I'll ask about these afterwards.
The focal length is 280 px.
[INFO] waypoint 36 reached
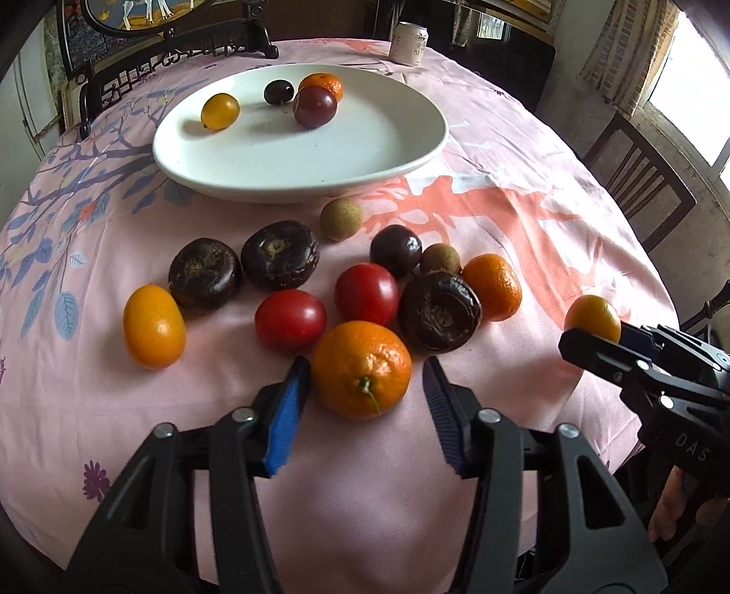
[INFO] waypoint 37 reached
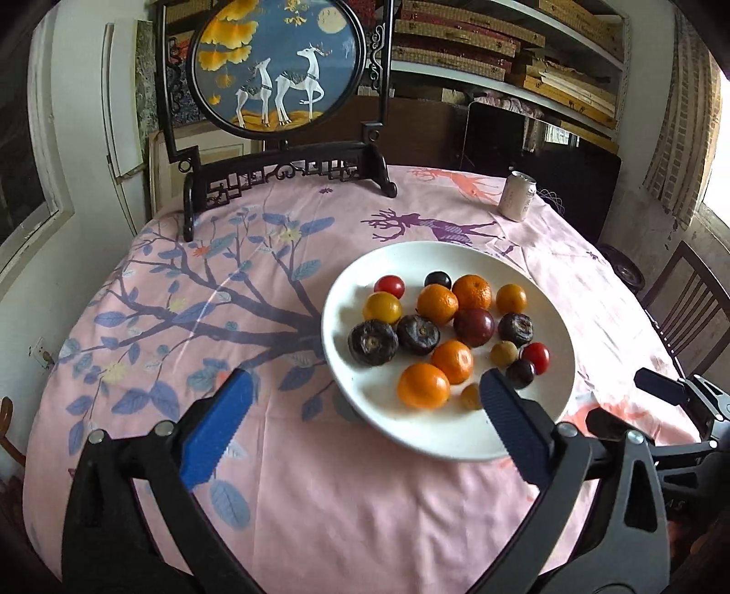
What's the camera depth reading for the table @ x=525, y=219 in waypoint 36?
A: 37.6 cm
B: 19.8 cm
B: 19.8 cm
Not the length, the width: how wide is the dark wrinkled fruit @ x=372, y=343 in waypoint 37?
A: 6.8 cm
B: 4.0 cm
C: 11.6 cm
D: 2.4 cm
B: 4.0 cm
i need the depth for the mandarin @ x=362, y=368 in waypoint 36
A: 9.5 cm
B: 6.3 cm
A: 9.5 cm
